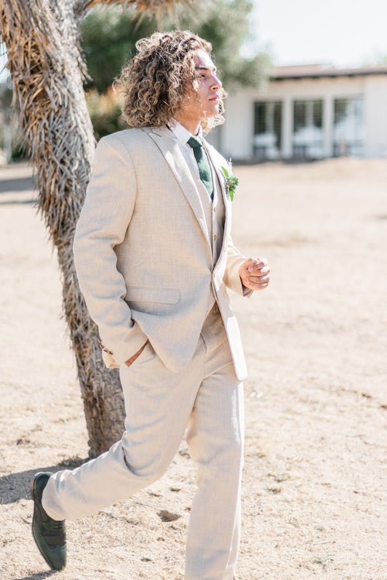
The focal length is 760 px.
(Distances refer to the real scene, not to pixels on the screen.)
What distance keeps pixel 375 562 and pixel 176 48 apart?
2487 millimetres

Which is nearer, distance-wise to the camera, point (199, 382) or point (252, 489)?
point (199, 382)

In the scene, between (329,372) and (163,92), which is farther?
(329,372)

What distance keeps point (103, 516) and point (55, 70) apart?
95.1 inches

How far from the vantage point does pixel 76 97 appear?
4.26 metres

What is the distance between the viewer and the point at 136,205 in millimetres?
2829

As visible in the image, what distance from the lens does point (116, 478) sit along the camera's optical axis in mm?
2927

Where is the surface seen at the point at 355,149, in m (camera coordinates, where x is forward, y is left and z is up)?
(31.30, -6.63, 5.77)

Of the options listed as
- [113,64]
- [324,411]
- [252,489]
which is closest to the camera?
[252,489]

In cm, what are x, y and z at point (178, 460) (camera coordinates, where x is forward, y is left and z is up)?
(486, 9, -108)

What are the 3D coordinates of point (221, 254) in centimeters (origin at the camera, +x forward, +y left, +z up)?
(298, -11, 14)

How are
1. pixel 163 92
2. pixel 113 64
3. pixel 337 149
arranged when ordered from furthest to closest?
1. pixel 337 149
2. pixel 113 64
3. pixel 163 92

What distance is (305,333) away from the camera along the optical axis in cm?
811

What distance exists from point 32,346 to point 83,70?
3.69 m

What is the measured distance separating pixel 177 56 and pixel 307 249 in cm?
1027

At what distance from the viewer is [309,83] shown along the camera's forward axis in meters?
31.3

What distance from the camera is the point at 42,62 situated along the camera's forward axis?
4108 mm

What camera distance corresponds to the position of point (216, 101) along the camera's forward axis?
2.93m

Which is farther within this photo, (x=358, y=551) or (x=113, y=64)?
(x=113, y=64)

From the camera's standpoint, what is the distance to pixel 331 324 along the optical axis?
841 centimetres

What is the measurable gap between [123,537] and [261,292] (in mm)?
6693

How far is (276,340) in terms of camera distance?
7.88 m

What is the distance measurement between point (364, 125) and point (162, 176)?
1156 inches
